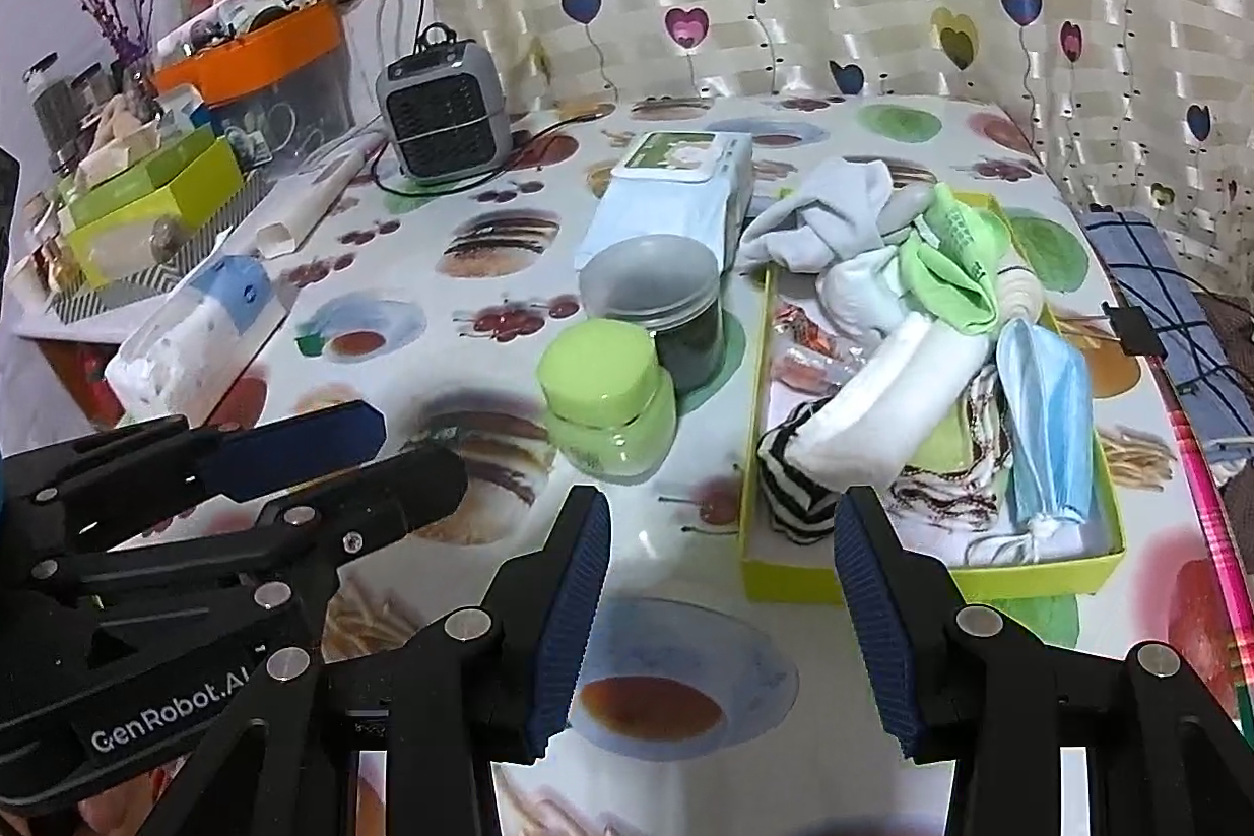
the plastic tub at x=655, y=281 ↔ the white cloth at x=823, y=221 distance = 3.5 inches
